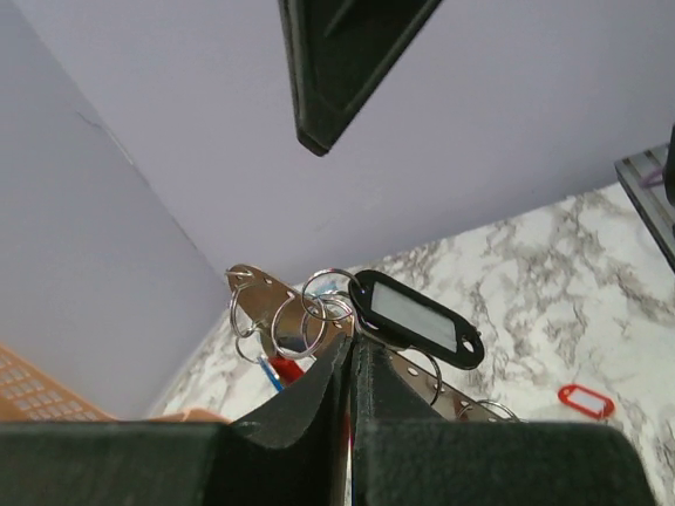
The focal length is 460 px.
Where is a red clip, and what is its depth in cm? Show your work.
Pixel: (586, 401)
Opposite edges: (561, 389), (612, 413)
Size in the image = √((612 − 561)² + (413 − 389)²) = 56 px
Real size ≈ 4.6 cm
Distance from the camera = focal length × real size ÷ size in the image = 460 × 4.6 ÷ 56 = 37.8 cm
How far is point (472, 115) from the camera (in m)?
0.664
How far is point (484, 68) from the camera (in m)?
0.627
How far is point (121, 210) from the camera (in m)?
0.769
